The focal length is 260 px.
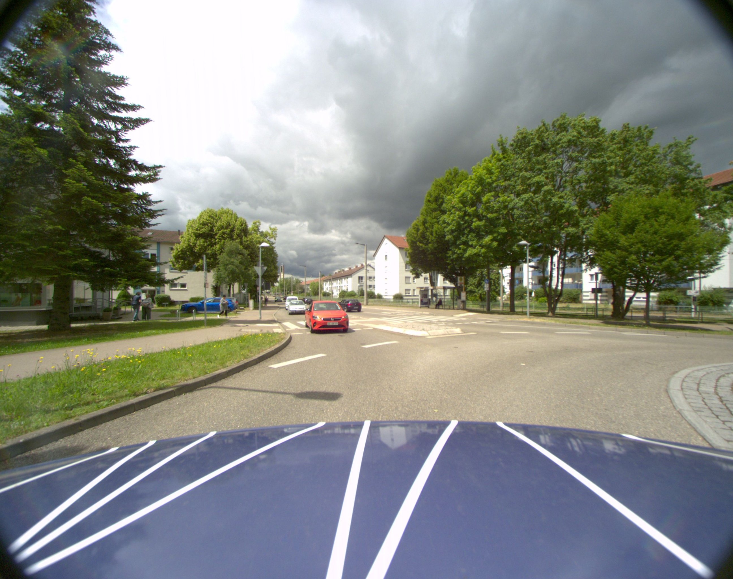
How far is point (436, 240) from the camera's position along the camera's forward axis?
23.9m

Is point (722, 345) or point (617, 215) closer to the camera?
point (722, 345)

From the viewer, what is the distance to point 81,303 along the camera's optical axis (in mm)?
16283

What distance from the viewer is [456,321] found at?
58.6 feet

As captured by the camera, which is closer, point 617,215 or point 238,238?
point 617,215

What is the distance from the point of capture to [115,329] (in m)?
12.6

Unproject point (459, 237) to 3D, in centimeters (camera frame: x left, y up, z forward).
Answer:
(-755, 450, 2124)

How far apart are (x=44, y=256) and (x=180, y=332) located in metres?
4.85

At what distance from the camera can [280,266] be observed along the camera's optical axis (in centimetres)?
6918

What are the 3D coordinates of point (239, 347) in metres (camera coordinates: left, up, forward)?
(3.97, -1.69, 7.93)

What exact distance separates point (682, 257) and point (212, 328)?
21605mm

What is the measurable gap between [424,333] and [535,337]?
15.6 ft

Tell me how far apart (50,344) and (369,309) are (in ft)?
80.0

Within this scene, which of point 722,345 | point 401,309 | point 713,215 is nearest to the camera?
point 722,345

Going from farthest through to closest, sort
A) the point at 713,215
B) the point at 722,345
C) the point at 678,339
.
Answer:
the point at 713,215
the point at 678,339
the point at 722,345

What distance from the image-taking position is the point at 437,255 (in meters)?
26.3

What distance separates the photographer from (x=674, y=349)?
8547 millimetres

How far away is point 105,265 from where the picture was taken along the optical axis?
10.7m

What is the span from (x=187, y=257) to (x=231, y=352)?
3381 centimetres

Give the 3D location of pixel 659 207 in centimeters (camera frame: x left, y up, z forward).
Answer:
(-1378, 399, 1217)

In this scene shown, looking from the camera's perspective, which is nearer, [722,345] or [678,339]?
[722,345]

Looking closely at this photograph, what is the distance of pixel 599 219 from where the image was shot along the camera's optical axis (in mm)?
14257

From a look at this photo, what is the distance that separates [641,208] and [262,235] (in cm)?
5383
